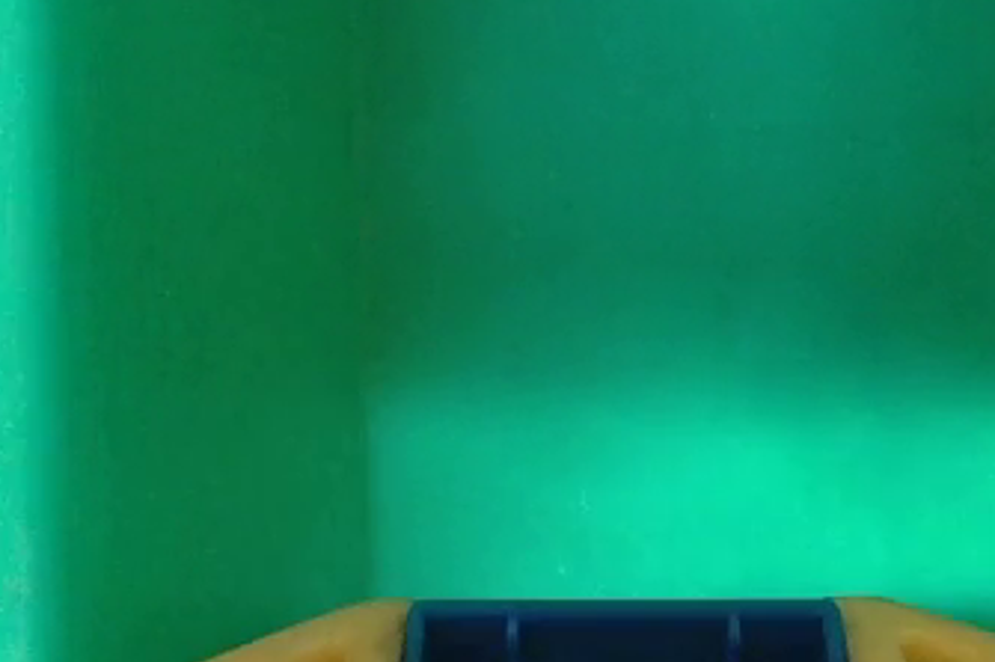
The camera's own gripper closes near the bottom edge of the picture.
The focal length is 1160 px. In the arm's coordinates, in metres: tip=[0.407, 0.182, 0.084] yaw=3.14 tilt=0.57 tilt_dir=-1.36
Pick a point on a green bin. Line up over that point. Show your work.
Green bin: pixel (687, 277)
Spot straight below the gripper: (620, 657)
Error right in the image ≈ 0.002 m
Error up in the image ≈ 0.035 m
Image right, in the arm's axes = (cos(yaw), sin(yaw)) = (cos(3.14), sin(3.14)) = (-1.000, 0.002)
Image up, in the arm's axes = (-sin(yaw), cos(yaw)) = (-0.002, -1.000)
Move = error right × image right + error up × image up = 0.002 × (-1.000, 0.002) + 0.035 × (-0.002, -1.000) = (-0.002, -0.035) m
New position = tip + move = (0.407, 0.182) + (-0.002, -0.035) = (0.405, 0.147) m
Distance to move = √((-0.002)² + (-0.035)²) = 0.035 m
Already lined up (within 0.02 m)? 0.035 ≥ 0.02, so no
